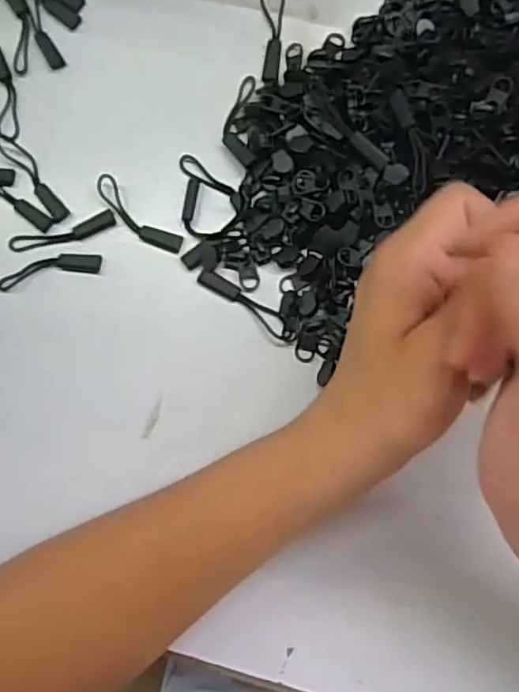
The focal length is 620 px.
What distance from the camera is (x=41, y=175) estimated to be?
0.360 meters

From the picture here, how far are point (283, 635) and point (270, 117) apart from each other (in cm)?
26.9

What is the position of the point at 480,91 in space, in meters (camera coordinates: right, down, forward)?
(0.113, -0.130, 0.308)

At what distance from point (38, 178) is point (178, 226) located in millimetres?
88

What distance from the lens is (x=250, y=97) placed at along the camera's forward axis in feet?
1.133

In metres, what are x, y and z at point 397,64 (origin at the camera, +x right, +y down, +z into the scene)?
(0.074, -0.149, 0.323)

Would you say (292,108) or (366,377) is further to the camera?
(292,108)

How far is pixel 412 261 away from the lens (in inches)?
9.01

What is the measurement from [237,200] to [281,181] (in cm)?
2.6

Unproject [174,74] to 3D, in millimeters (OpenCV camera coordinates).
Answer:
(-48, -155, 356)

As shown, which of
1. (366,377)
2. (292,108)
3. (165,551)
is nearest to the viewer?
(366,377)

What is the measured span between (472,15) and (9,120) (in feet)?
0.868

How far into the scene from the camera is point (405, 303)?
22.5 centimetres

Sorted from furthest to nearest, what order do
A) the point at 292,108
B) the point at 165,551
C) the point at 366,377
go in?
the point at 292,108
the point at 165,551
the point at 366,377

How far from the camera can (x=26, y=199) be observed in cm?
35.7

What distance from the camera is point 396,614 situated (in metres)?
0.302

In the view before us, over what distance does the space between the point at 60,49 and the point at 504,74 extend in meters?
0.250

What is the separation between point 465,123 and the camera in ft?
1.019

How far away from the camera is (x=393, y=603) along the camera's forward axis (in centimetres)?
30.3

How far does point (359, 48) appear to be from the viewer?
1.097ft

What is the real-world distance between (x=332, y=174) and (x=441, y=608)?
22.5 centimetres

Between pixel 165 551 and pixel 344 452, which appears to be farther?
pixel 165 551

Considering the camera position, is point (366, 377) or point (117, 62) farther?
point (117, 62)
